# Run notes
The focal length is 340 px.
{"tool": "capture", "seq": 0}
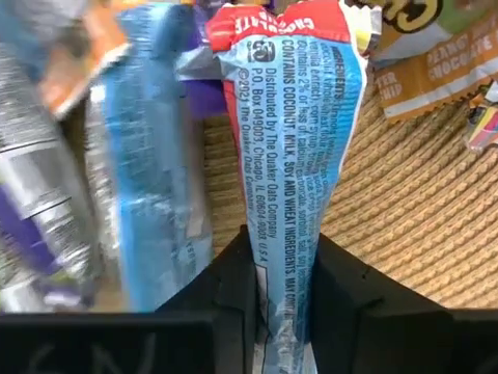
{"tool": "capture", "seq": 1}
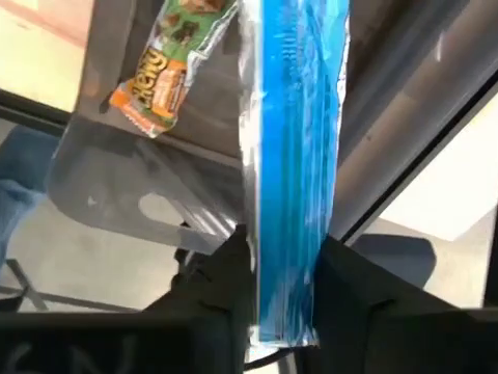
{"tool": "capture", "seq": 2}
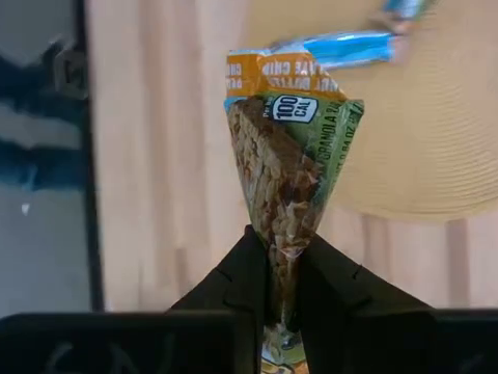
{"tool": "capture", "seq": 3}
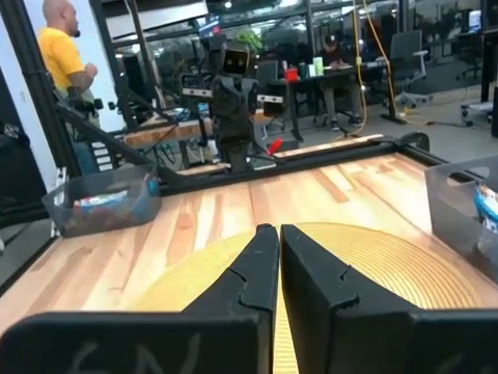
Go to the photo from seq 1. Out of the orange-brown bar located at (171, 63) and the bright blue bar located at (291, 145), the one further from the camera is the orange-brown bar.
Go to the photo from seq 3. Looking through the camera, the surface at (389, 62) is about 182 inches away.
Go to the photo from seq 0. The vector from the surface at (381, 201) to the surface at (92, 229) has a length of 4 inches.
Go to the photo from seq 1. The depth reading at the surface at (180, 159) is 8 inches.
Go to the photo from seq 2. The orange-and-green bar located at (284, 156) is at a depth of 3 inches.
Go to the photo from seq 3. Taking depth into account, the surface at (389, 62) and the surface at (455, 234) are 193 inches apart.
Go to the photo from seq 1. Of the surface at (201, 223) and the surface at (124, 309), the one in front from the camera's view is the surface at (201, 223).
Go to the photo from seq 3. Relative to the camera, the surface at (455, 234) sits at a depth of 15 inches.
